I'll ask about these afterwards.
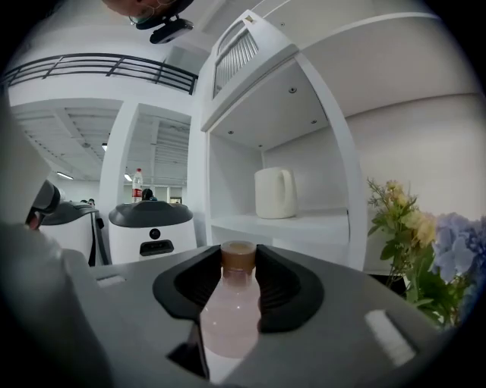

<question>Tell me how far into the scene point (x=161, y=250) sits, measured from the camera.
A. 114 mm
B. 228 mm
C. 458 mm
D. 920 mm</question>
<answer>C</answer>
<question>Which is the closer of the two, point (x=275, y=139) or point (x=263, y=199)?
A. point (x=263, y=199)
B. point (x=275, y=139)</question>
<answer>A</answer>
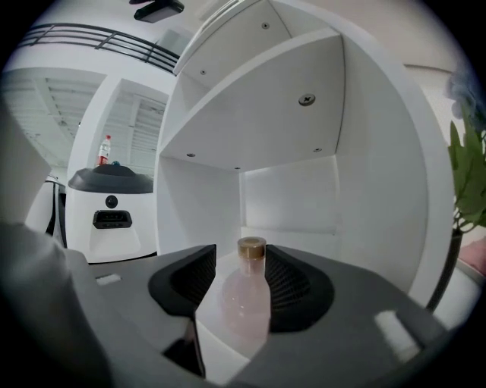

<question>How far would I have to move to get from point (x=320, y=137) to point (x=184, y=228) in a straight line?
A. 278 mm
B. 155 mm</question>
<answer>A</answer>
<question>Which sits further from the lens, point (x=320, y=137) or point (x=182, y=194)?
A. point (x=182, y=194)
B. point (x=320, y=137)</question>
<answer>A</answer>
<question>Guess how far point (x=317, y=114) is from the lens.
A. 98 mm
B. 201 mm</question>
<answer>A</answer>
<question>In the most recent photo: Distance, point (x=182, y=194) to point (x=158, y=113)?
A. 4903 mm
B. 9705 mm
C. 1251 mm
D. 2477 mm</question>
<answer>D</answer>
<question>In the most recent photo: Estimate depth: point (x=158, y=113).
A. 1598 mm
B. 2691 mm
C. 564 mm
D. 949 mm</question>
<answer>A</answer>
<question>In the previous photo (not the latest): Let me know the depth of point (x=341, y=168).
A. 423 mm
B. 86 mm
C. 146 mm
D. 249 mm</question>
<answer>D</answer>
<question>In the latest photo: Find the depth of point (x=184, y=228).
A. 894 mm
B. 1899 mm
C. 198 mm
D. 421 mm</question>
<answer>C</answer>
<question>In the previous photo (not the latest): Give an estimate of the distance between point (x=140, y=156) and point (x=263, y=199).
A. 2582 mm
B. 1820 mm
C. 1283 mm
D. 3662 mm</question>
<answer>D</answer>
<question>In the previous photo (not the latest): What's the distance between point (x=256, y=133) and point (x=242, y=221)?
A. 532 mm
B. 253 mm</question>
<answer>B</answer>
